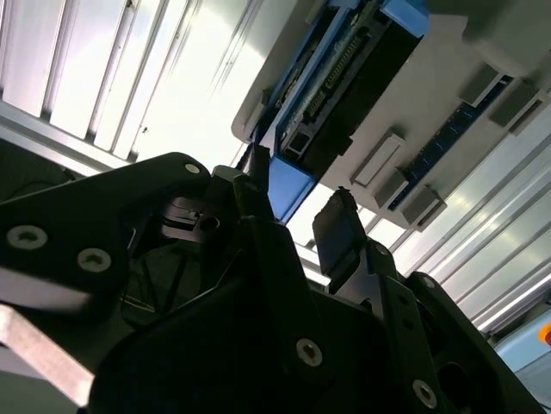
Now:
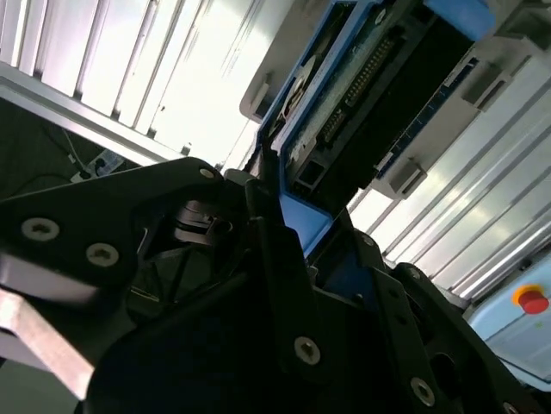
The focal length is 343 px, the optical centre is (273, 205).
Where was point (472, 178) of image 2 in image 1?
[494, 207]
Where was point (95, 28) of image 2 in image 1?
[62, 39]
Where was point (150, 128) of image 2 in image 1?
[131, 152]
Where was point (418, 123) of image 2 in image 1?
[438, 148]
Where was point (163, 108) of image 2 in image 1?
[145, 129]
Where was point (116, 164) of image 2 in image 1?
hidden
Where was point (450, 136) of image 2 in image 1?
[473, 161]
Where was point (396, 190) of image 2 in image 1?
[411, 221]
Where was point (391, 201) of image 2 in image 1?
[405, 230]
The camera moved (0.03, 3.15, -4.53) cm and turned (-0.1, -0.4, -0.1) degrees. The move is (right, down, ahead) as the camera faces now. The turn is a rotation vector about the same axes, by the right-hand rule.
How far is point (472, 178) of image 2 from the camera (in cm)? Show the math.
Match in image 1: (494, 207)
Lens distortion: small
With the camera's turn undone = (494, 207) rotated by (0.1, 0.4, 0.1) degrees = (497, 207)
Disparity in y = 207 − 178 = 29 px
Pixels from centre = 207 − 205 = 2 px
Depth = (focal length × move down − pixels from centre × move ahead) ÷ disparity = (343 × 3.15 − 2 × (-4.53)) ÷ 29 = (1080.45 − (-9.06)) ÷ 29 = 1089.51 ÷ 29 = 37.6 cm
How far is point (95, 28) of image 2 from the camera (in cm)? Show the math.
Match in image 1: (62, 39)
Lens distortion: small
With the camera's turn undone = (62, 39) rotated by (0.1, 0.4, 0.1) degrees = (65, 39)
Disparity in x = 65 − 95 = -30 px
Pixels from centre = 65 − 273 = -208 px
Depth = (focal length × move right − pixels from centre × move ahead) ÷ disparity = (343 × 0.03 − (-208) × (-4.53)) ÷ (-30) = (10.29 − 942.24) ÷ (-30) = -931.95 ÷ (-30) = 31.1 cm
